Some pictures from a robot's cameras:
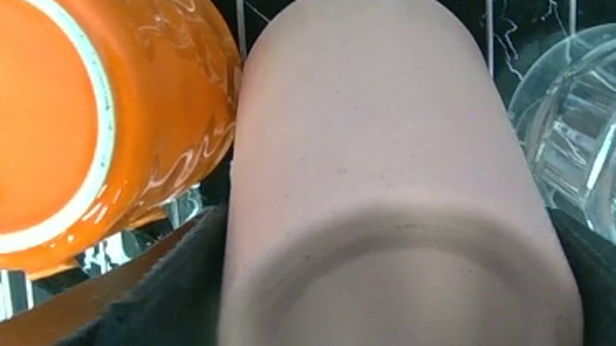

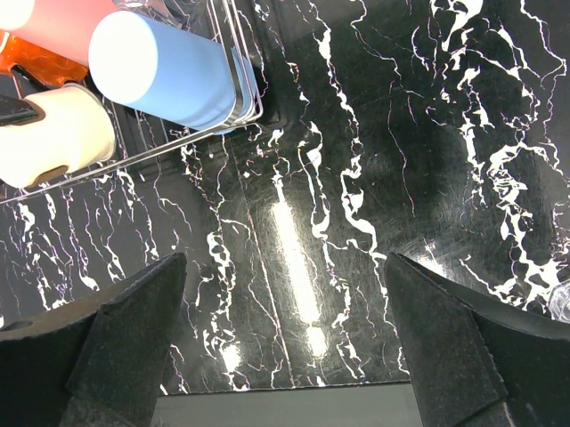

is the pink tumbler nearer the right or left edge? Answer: Left.
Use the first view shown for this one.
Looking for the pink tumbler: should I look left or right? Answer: Right.
